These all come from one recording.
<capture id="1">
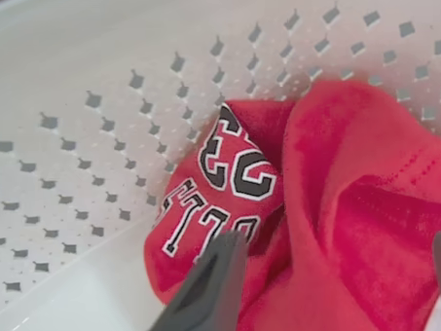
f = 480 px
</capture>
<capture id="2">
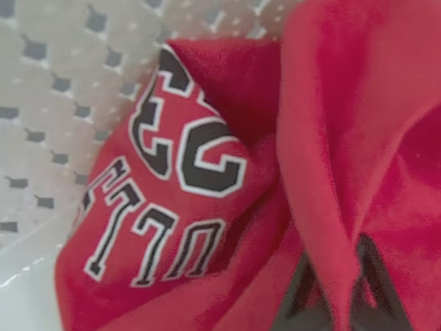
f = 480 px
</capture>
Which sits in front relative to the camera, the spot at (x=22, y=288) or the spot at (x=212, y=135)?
The spot at (x=212, y=135).
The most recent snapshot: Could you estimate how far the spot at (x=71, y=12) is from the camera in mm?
128 mm.
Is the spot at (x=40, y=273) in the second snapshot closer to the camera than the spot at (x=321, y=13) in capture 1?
No.
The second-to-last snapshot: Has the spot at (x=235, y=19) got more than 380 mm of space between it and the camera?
No.
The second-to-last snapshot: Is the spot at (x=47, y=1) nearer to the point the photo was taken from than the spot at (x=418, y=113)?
Yes.
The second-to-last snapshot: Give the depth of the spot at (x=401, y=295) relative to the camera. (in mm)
141 mm.
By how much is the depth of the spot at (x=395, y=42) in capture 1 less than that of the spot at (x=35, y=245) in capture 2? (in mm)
35 mm.
